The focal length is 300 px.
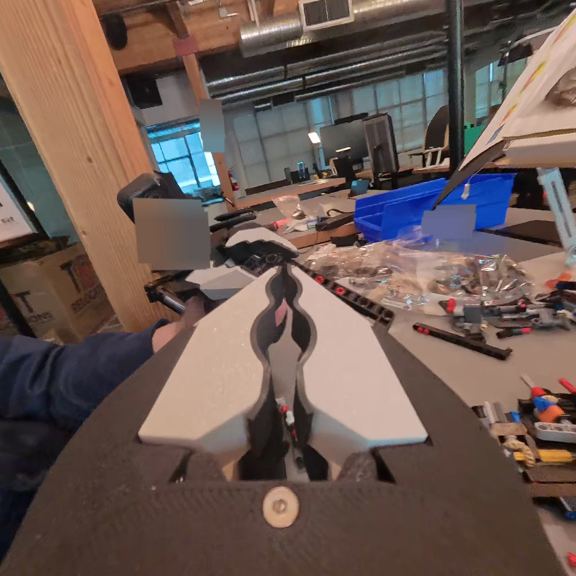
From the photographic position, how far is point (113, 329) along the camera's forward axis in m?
2.720

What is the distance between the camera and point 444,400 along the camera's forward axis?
7.2 centimetres

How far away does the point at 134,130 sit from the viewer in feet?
2.496

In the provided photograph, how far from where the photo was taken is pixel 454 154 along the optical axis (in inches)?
43.99

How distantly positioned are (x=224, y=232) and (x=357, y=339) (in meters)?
0.237

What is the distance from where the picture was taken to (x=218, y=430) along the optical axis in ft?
0.209

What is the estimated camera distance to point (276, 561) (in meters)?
0.042

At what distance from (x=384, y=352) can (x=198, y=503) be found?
0.190 ft

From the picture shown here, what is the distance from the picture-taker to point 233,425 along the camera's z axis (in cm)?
6.6

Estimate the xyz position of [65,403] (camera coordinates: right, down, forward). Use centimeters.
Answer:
(-25.4, 13.3, 33.9)

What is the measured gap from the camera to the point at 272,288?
11.7cm

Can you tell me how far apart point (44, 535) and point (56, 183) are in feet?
2.736

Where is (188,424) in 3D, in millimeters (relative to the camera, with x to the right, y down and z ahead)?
(-22, 30, 65)

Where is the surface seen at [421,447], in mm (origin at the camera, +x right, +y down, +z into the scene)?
(28, 33, 62)

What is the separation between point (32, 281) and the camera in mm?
2351

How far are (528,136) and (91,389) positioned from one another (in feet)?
1.950

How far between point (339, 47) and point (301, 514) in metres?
6.490

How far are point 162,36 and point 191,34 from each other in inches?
16.50
